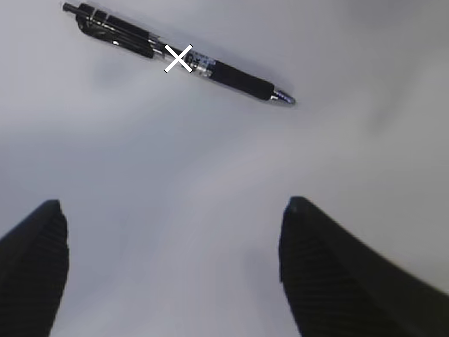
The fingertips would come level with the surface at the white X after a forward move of 0.14 m.
